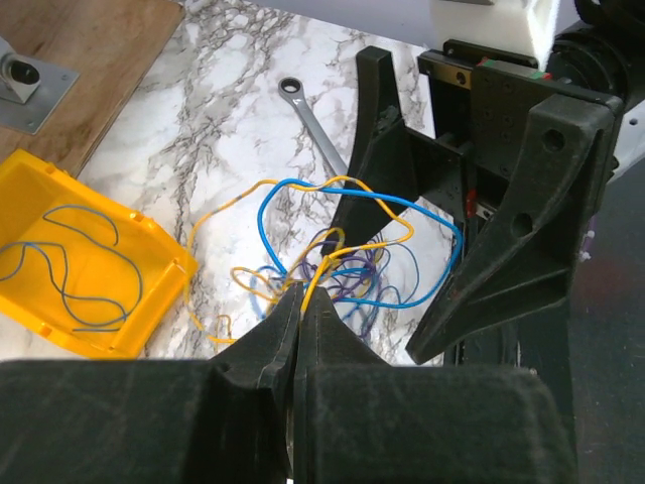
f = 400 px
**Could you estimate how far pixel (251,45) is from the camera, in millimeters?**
Depth: 555 mm.

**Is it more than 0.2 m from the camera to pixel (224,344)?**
Yes.

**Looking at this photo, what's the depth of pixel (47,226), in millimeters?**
399 mm, roughly.

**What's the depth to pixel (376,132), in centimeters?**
Depth: 20.8 cm.

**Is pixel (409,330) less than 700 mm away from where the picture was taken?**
Yes.

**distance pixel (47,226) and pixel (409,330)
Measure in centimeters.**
Just about 39.0 cm.

